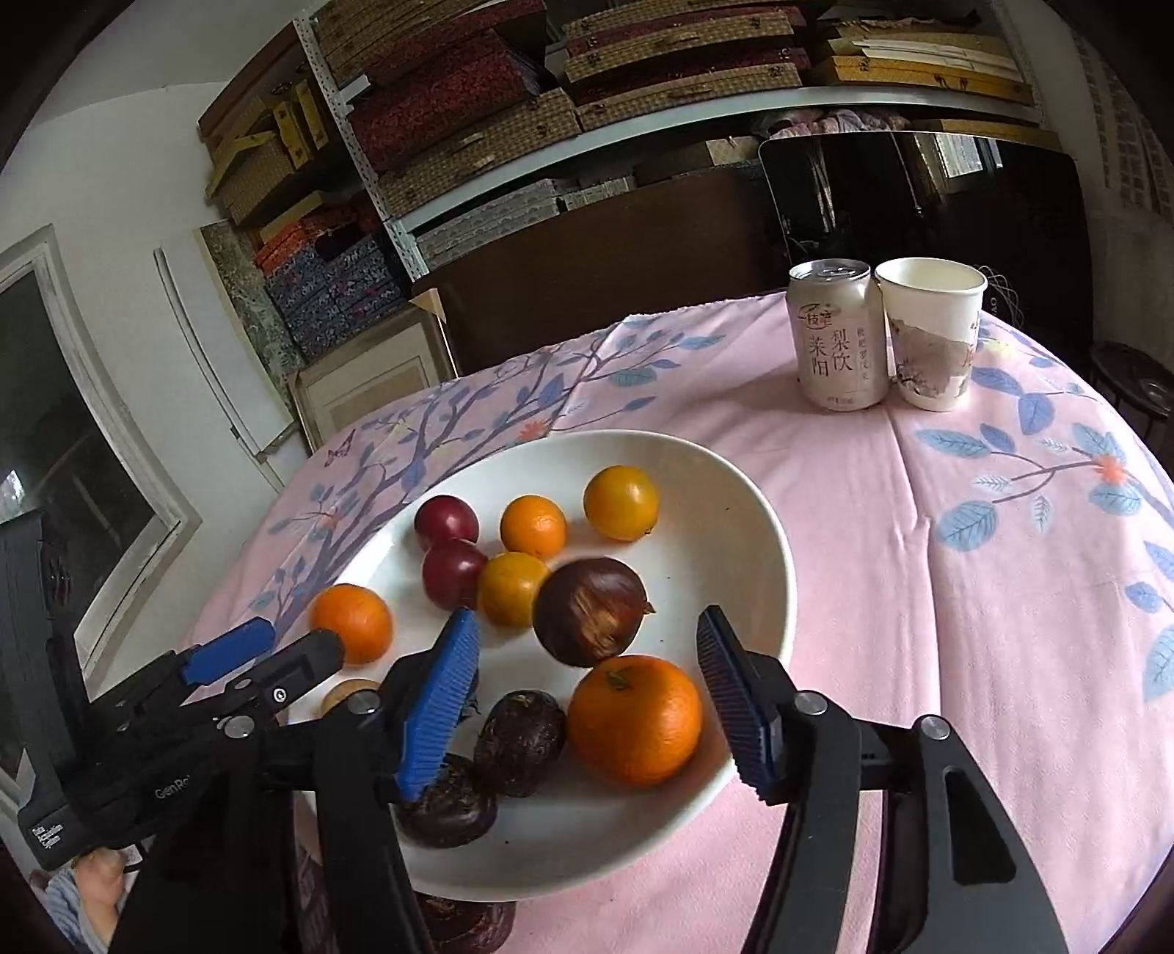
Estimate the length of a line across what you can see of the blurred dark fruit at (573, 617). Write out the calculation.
Real size ≈ 4.4 cm
Opposite edges: (536, 636), (643, 584)
Size in the image = sqrt((643 - 536)^2 + (636 - 584)^2) = 119 px
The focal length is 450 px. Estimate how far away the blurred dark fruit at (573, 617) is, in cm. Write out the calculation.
Depth = focal length * real size / size in the image = 450 * 4.4 / 119 = 16.6 cm
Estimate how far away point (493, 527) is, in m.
0.28
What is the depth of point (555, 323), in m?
1.05
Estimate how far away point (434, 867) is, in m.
0.11
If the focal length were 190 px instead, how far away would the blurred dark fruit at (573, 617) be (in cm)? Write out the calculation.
Depth = focal length * real size / size in the image = 190 * 4.4 / 119 = 7.0 cm
